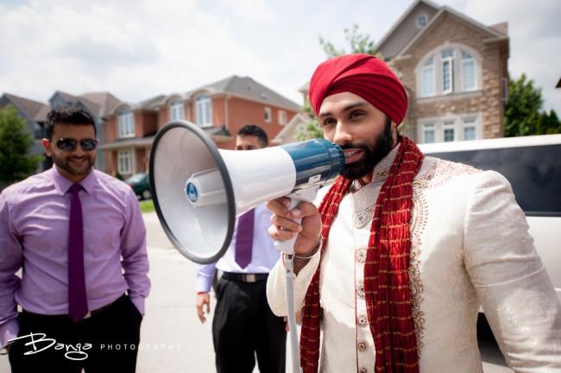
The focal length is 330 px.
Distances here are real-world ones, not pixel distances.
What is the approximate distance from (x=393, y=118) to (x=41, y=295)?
7.22ft

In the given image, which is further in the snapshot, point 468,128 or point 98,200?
point 468,128

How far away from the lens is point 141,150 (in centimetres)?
2580

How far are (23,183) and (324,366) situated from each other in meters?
2.17

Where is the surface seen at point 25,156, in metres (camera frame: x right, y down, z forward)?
(-20.60, -2.40, 26.34)

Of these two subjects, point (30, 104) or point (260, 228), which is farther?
point (30, 104)

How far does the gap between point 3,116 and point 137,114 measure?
10.2m

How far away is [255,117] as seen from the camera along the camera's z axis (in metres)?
25.2

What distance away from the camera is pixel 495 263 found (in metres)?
0.93

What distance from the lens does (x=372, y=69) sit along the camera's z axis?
121cm

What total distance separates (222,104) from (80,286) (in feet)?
73.7

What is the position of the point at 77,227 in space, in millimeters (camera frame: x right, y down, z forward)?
(-1286, 259, 2064)

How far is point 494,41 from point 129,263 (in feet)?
50.7

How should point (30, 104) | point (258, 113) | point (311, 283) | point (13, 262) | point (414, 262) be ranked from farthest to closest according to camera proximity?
point (30, 104) → point (258, 113) → point (13, 262) → point (311, 283) → point (414, 262)

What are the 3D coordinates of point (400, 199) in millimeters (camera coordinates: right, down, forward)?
(424, 48, 1158)

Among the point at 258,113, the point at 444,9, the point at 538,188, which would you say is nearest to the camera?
the point at 538,188

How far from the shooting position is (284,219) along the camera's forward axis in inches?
43.4

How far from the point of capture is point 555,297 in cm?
91

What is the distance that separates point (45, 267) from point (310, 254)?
1.74m

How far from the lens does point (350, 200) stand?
1.36 meters

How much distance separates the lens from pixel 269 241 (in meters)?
2.54

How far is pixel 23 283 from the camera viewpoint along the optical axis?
2.03m
